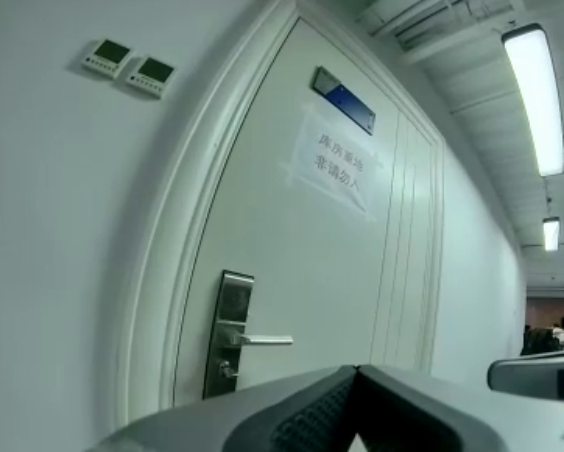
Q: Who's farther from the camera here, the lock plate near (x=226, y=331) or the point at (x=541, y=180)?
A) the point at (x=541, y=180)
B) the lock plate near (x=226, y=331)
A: A
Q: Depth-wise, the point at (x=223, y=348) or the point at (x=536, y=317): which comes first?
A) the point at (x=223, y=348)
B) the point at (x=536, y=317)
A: A
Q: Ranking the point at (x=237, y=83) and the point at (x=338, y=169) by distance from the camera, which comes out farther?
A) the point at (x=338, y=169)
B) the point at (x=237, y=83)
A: A
